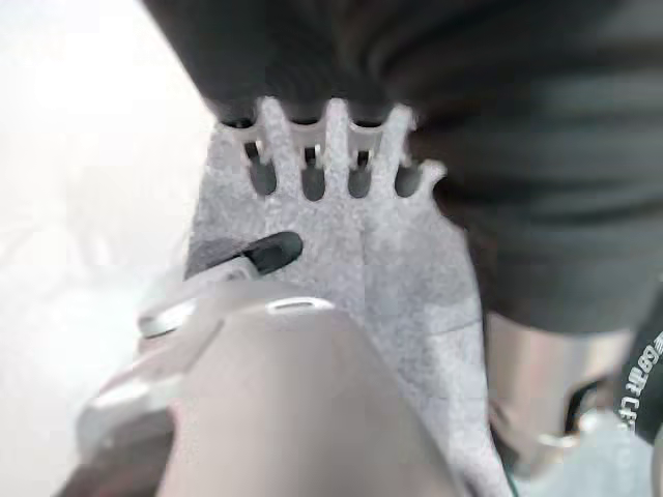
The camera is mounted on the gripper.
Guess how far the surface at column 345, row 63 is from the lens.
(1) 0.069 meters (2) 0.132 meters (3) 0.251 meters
(1) 0.069 meters
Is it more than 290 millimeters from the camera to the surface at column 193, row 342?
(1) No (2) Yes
(1) No
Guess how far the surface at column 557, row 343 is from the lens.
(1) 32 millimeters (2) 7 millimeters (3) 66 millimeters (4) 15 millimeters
(3) 66 millimeters
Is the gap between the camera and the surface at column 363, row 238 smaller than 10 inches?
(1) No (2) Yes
(1) No
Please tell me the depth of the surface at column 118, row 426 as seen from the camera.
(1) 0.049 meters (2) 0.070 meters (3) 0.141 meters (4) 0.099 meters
(3) 0.141 meters
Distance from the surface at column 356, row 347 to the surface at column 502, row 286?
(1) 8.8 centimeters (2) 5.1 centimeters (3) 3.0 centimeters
(1) 8.8 centimeters
